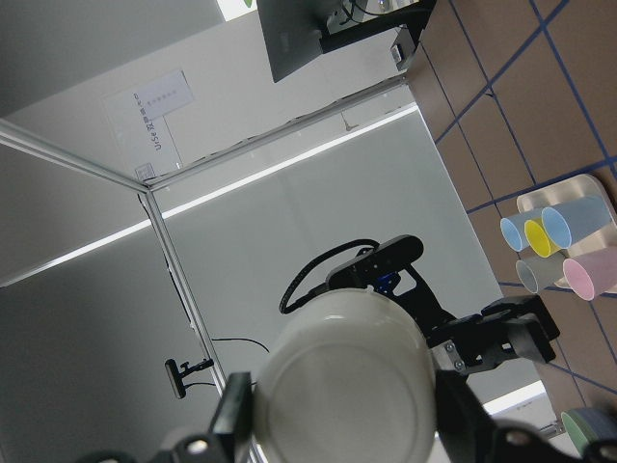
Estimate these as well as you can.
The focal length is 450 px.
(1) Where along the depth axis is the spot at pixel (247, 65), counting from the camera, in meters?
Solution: 2.648 m
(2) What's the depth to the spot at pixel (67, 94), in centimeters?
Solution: 266.0 cm
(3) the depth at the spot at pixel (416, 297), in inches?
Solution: 13.7 in
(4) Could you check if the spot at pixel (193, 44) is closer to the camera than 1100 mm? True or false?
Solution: false
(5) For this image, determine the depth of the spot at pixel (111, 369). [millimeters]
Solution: 2486 mm
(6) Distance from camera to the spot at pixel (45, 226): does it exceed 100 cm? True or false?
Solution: true
